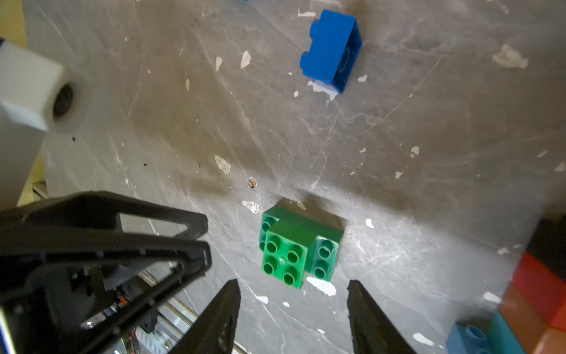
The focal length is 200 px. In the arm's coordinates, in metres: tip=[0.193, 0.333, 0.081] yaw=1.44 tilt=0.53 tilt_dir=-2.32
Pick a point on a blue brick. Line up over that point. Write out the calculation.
Blue brick: pixel (327, 63)
Going straight down, the gripper lands at: (323, 242)
Gap right in the image ≈ 0.002 m
Gap up in the image ≈ 0.106 m
Image right, in the arm's axes = (cos(yaw), sin(yaw)) = (cos(1.44), sin(1.44)) = (0.130, 0.991)
Image up, in the arm's axes = (-sin(yaw), cos(yaw)) = (-0.991, 0.130)
Move = gap right · image right + gap up · image up = 0.002 · (0.130, 0.991) + 0.106 · (-0.991, 0.130) = (-0.105, 0.016) m
Target = tip + move = (0.193, 0.333) + (-0.105, 0.016) = (0.088, 0.349) m
Distance to move = √((-0.105)² + 0.016²) = 0.106 m
Lined up already (within 0.02 m)? 0.106 ≥ 0.02, so no
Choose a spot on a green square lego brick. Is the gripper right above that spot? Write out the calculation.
Green square lego brick: pixel (289, 240)
Going straight down, the gripper lands at: (323, 242)
Gap right in the image ≈ -0.018 m
Gap up in the image ≈ 0.005 m
Image right, in the arm's axes = (cos(yaw), sin(yaw)) = (cos(1.44), sin(1.44)) = (0.130, 0.991)
Image up, in the arm's axes = (-sin(yaw), cos(yaw)) = (-0.991, 0.130)
Move = gap right · image right + gap up · image up = -0.018 · (0.130, 0.991) + 0.005 · (-0.991, 0.130) = (-0.007, -0.017) m
Target = tip + move = (0.193, 0.333) + (-0.007, -0.017) = (0.186, 0.316) m
Distance to move = √((-0.007)² + (-0.017)²) = 0.018 m
Lined up (within 0.02 m)? 0.018 < 0.02, so yes
